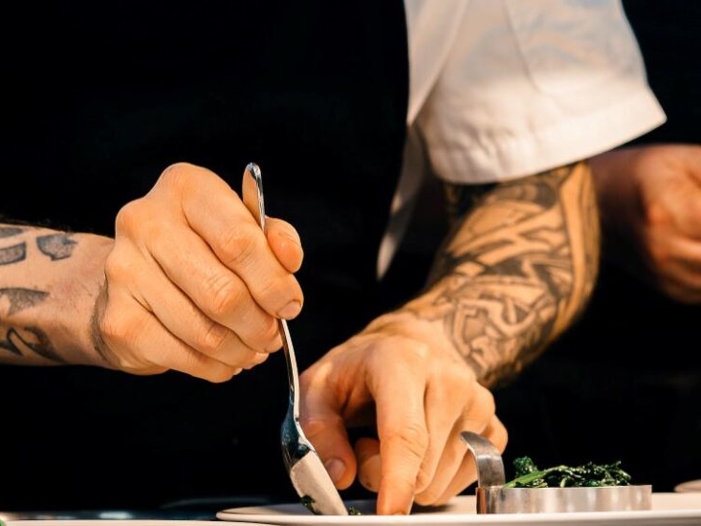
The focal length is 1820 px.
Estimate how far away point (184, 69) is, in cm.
137.0
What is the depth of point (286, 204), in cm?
141.5
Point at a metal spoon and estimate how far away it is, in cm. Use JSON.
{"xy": [293, 434], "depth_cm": 98.6}
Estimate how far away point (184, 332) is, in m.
0.952
